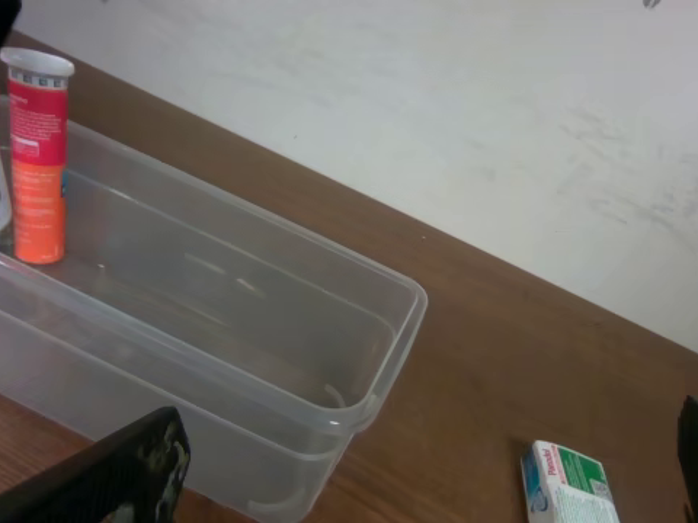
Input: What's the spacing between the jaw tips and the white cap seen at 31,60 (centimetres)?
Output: around 32.0cm
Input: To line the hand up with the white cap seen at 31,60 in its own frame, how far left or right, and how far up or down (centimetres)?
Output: 22.3cm to the left and 6.4cm up
